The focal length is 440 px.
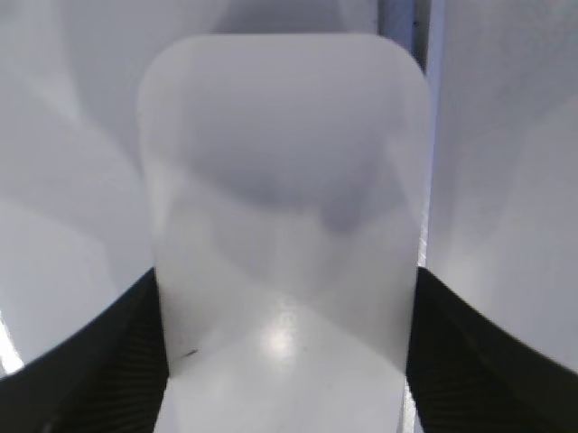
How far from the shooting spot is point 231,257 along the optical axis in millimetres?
100

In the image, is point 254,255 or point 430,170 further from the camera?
point 430,170

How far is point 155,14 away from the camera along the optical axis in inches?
4.78

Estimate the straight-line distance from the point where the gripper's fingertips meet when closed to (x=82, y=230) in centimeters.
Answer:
7.2

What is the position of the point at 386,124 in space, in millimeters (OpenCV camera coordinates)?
(20, -16, 92)

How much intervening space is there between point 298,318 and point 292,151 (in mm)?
40

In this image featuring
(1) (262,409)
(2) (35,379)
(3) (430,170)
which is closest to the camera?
(2) (35,379)

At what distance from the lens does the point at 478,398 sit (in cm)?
7.5

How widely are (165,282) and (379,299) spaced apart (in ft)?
0.164

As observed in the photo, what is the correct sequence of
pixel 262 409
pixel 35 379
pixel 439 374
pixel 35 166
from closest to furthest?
pixel 35 379, pixel 439 374, pixel 262 409, pixel 35 166

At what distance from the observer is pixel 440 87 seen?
144mm

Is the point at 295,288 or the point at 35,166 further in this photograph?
the point at 35,166

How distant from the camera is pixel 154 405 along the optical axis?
0.329 ft

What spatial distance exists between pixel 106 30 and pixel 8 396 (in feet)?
0.311

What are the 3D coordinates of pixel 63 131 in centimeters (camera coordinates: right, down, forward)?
(-6.7, -2.0, 13.1)

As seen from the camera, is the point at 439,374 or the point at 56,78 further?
the point at 56,78

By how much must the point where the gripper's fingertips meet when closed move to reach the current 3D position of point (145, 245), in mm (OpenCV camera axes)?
(-47, -10, 28)

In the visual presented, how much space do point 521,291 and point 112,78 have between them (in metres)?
0.173

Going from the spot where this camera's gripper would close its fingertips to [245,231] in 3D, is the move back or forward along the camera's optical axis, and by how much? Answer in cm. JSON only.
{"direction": "back", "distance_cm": 2.3}

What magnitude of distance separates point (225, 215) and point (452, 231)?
0.103 m

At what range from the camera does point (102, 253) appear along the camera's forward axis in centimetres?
14.8

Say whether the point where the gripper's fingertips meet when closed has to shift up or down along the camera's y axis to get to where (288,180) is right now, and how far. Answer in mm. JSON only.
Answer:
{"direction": "up", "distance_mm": 30}

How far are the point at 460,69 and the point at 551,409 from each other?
0.109 m

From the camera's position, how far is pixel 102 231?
145 mm

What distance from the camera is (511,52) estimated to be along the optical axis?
0.466ft

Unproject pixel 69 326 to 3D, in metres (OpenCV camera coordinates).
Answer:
(-0.078, 0.045, 0.158)

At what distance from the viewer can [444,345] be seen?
9.0 cm
